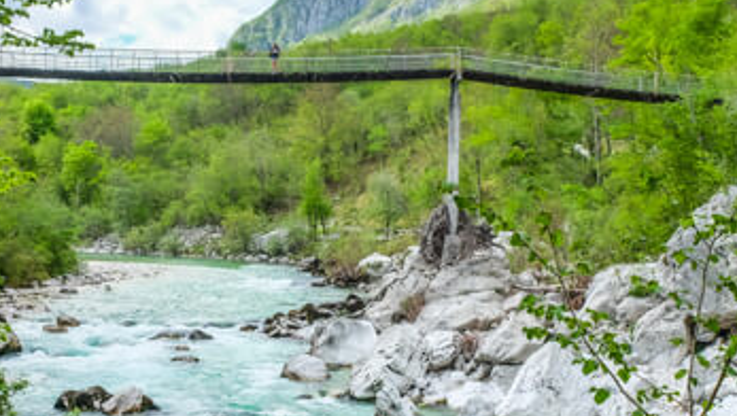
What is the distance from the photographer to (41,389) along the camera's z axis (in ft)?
42.6

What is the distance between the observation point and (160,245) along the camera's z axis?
5478cm

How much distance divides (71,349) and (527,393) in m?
10.8

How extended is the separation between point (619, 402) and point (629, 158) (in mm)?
14371

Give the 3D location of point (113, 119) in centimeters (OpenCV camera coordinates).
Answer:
(-2740, -929, 8046)

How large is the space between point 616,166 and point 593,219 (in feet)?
11.6

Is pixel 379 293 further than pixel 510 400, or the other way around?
pixel 379 293

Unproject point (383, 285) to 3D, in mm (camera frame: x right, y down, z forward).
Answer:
(526, 2868, 26991)

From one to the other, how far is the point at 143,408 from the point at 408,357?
222 inches

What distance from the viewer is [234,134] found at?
69.1m

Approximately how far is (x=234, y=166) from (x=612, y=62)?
34.9 m

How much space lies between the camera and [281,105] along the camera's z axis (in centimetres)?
7938

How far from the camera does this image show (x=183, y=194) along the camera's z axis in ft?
203

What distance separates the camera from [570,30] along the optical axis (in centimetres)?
4778

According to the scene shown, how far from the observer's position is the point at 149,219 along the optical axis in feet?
195

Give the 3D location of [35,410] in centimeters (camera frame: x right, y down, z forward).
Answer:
(-537, 326, 1154)

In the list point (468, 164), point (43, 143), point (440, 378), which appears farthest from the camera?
point (43, 143)

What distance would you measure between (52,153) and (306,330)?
2269 inches

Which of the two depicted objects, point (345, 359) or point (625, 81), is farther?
point (625, 81)

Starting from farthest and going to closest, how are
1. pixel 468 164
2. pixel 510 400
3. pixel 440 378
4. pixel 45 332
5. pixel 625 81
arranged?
pixel 468 164
pixel 625 81
pixel 45 332
pixel 440 378
pixel 510 400

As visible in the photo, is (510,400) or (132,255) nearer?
(510,400)

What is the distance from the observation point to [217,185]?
58.4 m

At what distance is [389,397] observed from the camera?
40.3 feet
